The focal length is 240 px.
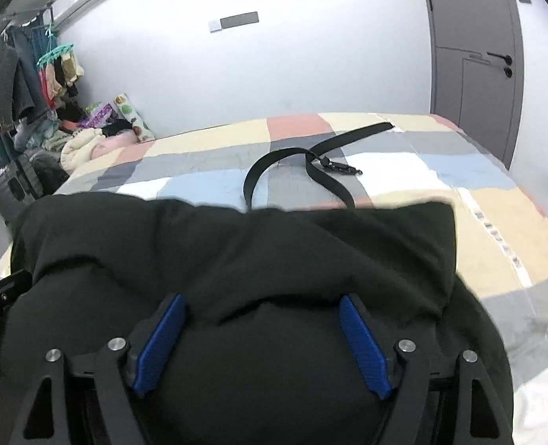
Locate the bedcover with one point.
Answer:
(501, 224)

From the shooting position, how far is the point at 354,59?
1347mm

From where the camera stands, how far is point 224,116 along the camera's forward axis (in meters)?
1.700

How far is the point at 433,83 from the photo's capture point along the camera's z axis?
1307 millimetres

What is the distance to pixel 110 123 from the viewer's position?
1.543m

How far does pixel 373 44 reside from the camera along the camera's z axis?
1245 mm

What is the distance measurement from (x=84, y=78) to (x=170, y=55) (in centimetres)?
89.4

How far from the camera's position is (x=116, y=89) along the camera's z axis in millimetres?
1484

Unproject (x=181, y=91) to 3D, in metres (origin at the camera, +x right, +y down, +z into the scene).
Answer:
(-0.685, -1.001, 1.562)

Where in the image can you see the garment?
(244, 256)

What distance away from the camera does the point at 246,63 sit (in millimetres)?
1434

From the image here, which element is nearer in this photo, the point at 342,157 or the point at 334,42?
the point at 342,157

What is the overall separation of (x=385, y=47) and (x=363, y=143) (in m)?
1.341

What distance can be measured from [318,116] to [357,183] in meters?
0.449

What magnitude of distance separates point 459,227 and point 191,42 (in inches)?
73.03

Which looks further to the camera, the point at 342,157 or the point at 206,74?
the point at 206,74

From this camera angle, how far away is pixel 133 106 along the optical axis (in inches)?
62.78

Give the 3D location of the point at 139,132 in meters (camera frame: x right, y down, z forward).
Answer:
(-1.074, -0.743, 1.653)

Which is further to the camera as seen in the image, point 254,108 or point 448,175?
point 254,108
